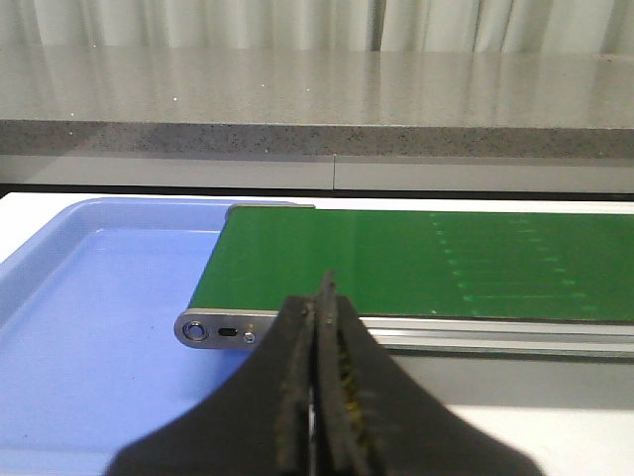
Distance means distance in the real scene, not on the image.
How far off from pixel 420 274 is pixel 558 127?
1.147 feet

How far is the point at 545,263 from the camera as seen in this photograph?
14.11 inches

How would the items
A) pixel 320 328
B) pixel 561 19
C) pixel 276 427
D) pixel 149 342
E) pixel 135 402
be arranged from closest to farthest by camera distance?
1. pixel 276 427
2. pixel 320 328
3. pixel 135 402
4. pixel 149 342
5. pixel 561 19

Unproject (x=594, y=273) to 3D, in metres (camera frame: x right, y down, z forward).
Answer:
(0.196, 0.040, 0.346)

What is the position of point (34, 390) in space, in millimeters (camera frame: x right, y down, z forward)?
(-192, 118, 331)

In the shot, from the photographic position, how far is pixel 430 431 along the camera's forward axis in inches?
2.55

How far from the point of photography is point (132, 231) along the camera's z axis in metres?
0.532

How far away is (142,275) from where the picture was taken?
1.496 feet

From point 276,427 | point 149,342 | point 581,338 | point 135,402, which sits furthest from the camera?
point 149,342

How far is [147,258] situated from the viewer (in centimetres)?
48.3

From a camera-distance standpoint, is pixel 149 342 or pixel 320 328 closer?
pixel 320 328

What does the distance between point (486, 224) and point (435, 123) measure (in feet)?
0.709

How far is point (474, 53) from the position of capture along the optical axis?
1.096 meters

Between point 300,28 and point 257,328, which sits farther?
point 300,28

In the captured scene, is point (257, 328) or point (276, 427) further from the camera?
point (257, 328)

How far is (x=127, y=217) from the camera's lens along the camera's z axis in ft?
1.747

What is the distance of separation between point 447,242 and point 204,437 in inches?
13.54

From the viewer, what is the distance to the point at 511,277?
1.118 ft

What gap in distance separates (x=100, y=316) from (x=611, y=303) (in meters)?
0.378

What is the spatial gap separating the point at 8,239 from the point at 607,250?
563 millimetres

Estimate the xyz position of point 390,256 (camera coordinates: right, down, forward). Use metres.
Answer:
(0.055, 0.030, 0.366)

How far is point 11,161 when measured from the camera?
0.616m

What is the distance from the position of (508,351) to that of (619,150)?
0.414 metres
